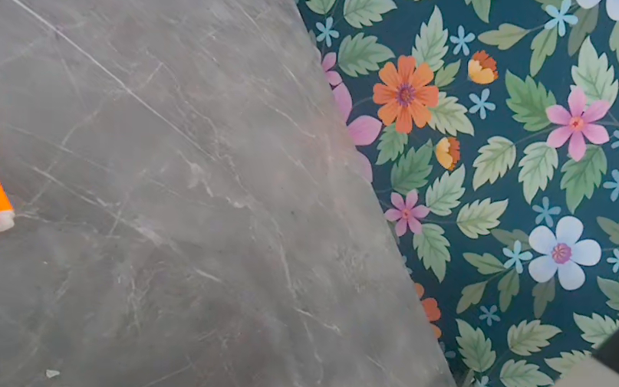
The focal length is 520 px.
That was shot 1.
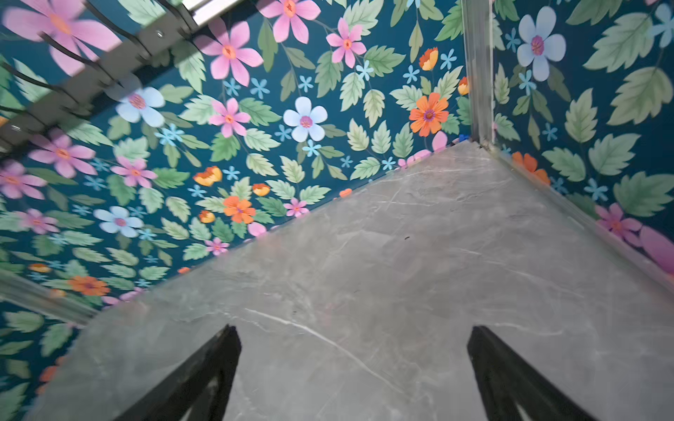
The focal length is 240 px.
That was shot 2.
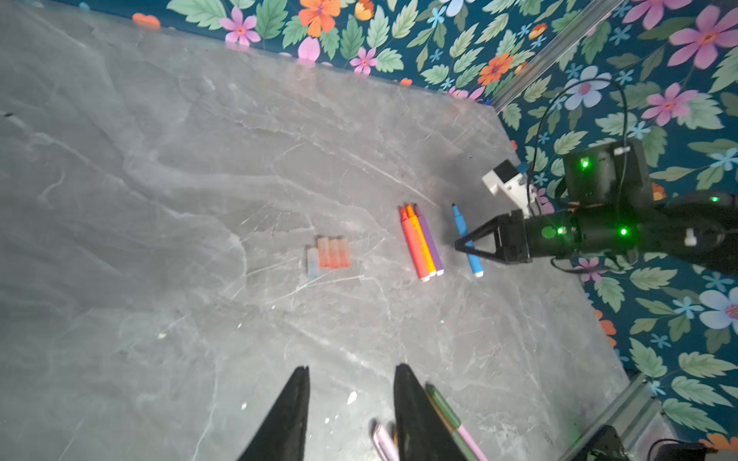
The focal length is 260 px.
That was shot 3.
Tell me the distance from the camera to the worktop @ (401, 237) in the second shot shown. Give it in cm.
~42.3 cm.

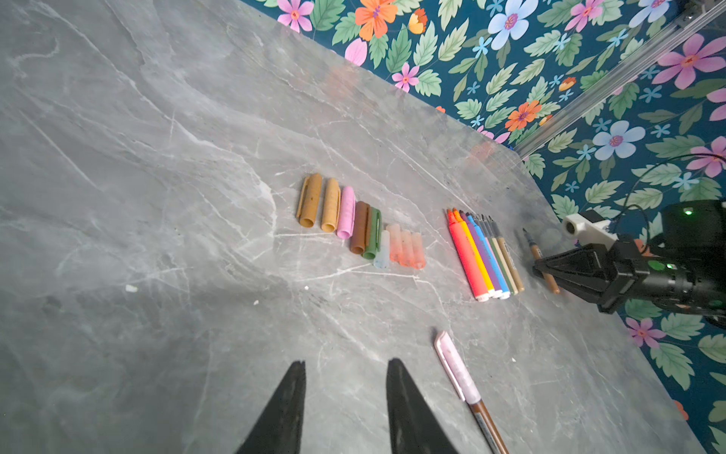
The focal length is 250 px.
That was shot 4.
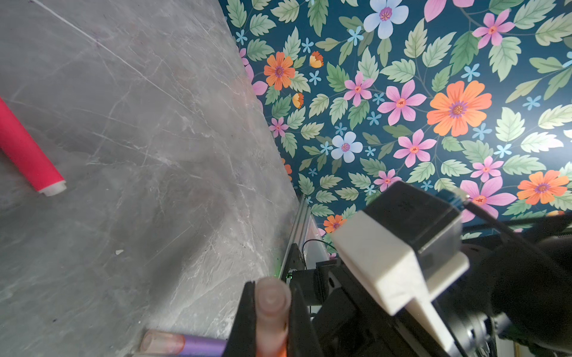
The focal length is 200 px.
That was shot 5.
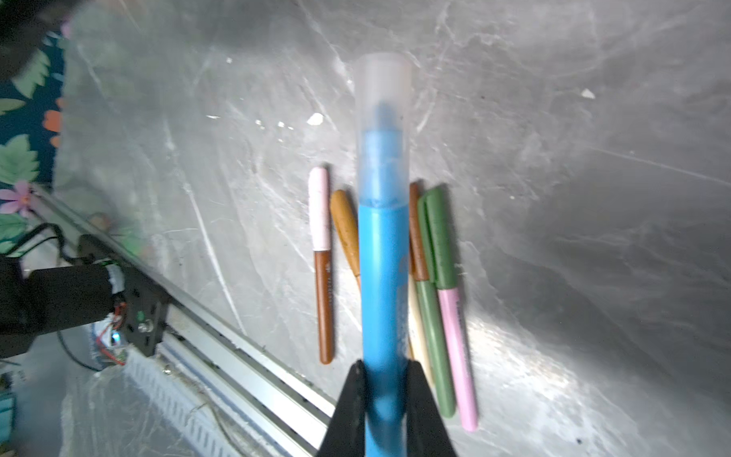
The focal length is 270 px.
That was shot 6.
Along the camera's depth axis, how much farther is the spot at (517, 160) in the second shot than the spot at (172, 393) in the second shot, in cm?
~42.3 cm.

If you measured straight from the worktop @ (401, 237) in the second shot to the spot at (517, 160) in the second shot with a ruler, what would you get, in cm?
~29.6 cm.

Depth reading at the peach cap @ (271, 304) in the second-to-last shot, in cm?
~7.5 cm.

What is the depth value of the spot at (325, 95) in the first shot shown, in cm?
~64.3 cm.

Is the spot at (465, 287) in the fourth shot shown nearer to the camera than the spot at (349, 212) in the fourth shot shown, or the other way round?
The spot at (349, 212) in the fourth shot shown.

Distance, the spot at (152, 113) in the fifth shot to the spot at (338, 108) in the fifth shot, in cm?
~46.9 cm.

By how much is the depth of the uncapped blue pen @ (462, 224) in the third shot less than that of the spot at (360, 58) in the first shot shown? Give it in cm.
24.6 cm.

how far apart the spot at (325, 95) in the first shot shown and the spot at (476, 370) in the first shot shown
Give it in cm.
~40.4 cm.

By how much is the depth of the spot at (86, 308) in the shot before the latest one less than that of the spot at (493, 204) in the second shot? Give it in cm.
24.1 cm.

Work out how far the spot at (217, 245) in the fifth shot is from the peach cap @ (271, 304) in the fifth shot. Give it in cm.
~22.6 cm.

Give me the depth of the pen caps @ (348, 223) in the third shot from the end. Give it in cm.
~24.3 cm.

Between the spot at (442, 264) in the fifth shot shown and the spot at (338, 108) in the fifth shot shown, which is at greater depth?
The spot at (338, 108) in the fifth shot shown.

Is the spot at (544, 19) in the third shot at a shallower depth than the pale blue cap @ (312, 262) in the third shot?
No.

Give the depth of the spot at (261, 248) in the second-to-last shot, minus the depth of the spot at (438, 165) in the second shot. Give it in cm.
-12.6 cm.

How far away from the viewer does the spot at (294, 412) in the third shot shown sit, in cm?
~7.2 cm.

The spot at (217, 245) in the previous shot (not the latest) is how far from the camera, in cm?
~28.2 cm.

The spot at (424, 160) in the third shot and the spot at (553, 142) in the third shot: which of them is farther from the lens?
The spot at (553, 142) in the third shot.

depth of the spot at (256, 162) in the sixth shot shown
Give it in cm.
~24.8 cm.

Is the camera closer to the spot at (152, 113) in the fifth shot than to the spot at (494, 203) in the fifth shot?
Yes.

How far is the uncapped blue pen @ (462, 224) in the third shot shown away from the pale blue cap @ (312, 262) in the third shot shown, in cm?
~28.8 cm.

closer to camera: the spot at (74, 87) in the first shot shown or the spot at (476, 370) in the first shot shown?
The spot at (74, 87) in the first shot shown.

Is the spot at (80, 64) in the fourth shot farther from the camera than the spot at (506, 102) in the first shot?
No.

